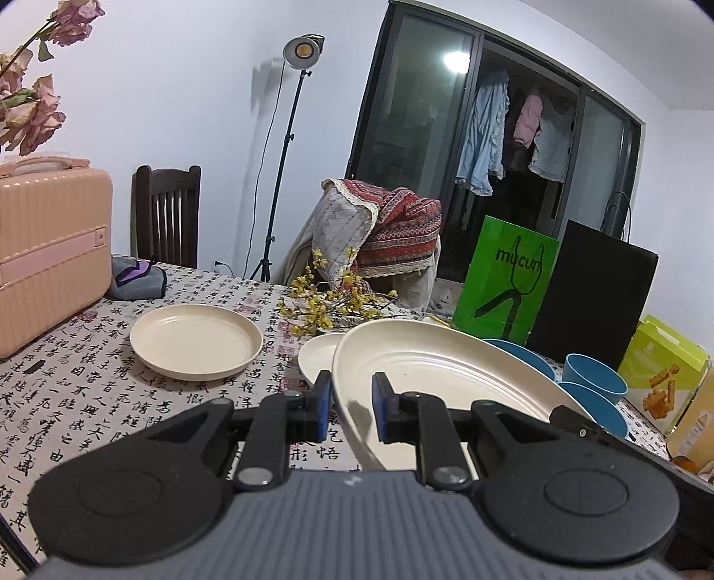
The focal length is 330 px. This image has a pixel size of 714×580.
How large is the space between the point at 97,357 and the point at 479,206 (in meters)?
3.644

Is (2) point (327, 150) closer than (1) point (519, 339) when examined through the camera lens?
No

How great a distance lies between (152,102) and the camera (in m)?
0.702

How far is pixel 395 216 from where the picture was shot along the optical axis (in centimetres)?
117.4

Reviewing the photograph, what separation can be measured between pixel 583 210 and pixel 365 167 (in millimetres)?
1786

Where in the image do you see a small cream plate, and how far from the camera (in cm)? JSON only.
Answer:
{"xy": [318, 357], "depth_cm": 49.5}

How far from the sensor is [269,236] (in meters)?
1.810

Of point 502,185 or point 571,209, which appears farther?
point 502,185

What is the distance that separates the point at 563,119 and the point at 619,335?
2842 millimetres

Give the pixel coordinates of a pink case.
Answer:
(49, 263)

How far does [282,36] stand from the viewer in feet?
5.043

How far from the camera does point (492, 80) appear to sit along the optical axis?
2.256m

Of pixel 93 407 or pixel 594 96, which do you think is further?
pixel 594 96

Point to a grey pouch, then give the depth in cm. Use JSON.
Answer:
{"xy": [136, 279], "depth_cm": 57.4}

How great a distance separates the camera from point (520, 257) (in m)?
0.664

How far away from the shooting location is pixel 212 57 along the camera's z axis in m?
0.935

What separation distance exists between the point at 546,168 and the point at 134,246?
3264 mm

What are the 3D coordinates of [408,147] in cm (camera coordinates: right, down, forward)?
(36.0, -98.3, 201.3)

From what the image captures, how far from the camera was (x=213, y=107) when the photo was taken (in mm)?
1125

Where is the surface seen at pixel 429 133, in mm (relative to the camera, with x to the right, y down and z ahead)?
(501, -1079, 1978)

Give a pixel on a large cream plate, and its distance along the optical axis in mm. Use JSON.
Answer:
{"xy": [446, 370], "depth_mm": 218}
